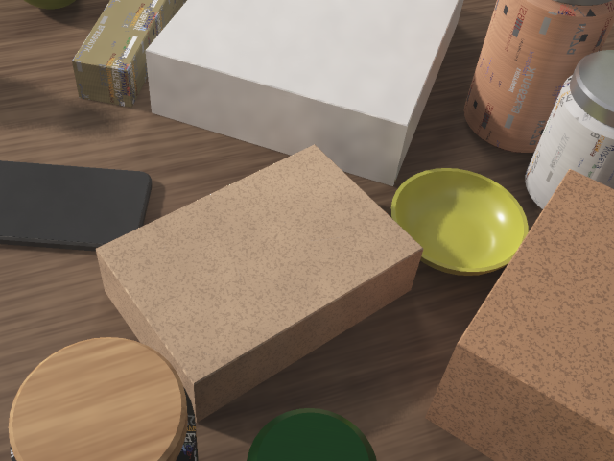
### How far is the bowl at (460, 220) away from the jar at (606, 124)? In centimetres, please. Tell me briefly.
The distance from the bowl at (460, 220) to the jar at (606, 124) is 12.1 cm.

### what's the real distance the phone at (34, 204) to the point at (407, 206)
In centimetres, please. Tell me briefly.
The point at (407, 206) lies at a distance from the phone at (34, 204) of about 27.0 cm.

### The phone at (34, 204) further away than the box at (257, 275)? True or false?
True

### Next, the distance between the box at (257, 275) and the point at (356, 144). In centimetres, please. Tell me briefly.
Between the box at (257, 275) and the point at (356, 144), the distance is 15.4 cm.

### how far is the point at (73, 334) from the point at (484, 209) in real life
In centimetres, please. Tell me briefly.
The straight-line distance between the point at (484, 209) and the point at (73, 334) is 30.6 cm.

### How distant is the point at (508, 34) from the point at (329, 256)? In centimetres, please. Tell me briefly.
The distance from the point at (329, 256) to the point at (508, 34) is 21.9 cm.

